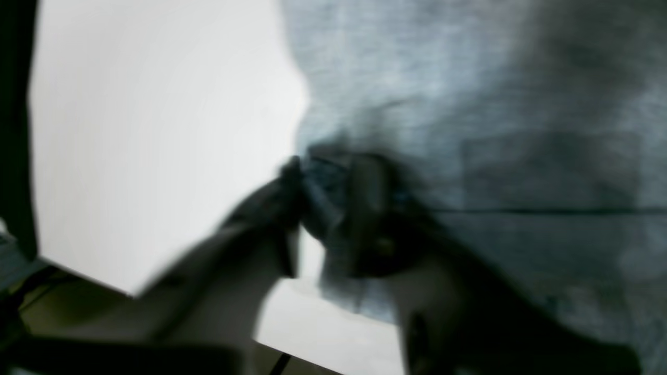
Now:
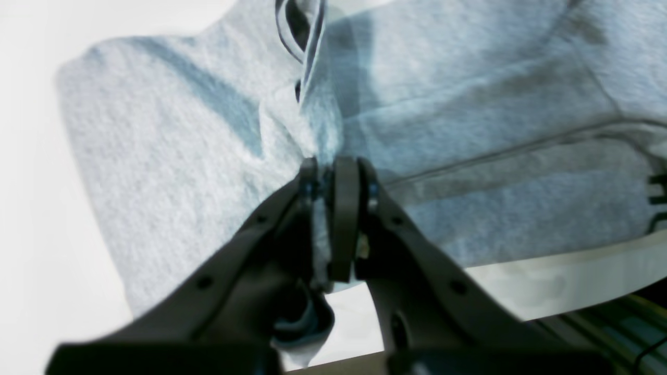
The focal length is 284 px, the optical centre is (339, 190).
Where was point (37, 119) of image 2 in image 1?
out of view
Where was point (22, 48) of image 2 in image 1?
out of view
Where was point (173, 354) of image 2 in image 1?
on the gripper
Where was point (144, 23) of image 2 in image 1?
out of view
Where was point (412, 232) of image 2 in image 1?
on the gripper
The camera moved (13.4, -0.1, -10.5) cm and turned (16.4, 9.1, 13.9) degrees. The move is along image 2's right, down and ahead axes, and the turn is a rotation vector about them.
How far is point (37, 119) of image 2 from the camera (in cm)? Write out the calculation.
Same point in image 1: out of view, so can't triangulate
Depth by eye ≈ 16.2 cm
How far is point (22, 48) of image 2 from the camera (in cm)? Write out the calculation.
Same point in image 1: out of view, so can't triangulate
Depth by eye ≈ 15.4 cm
